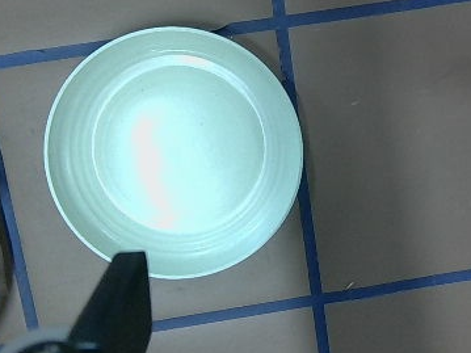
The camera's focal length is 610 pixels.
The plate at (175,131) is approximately 19.6 cm in width.
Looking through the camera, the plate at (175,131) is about 48.6 cm away.
